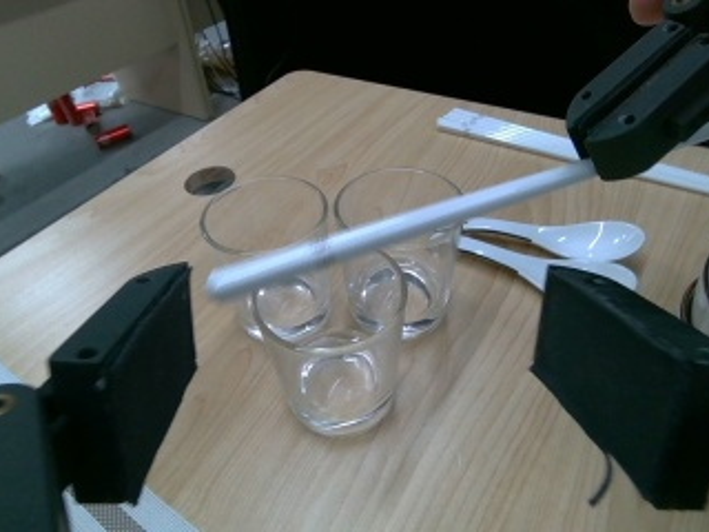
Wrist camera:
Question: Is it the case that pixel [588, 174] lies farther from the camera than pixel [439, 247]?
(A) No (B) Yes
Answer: (A) No

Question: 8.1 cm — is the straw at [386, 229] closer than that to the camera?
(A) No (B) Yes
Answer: (A) No

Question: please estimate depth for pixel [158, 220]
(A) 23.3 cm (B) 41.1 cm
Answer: (B) 41.1 cm

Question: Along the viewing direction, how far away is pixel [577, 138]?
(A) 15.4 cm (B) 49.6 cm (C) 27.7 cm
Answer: (A) 15.4 cm

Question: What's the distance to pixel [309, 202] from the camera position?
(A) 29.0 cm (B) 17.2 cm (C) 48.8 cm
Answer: (A) 29.0 cm

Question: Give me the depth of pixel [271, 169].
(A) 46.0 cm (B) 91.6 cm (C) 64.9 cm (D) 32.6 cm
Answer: (A) 46.0 cm

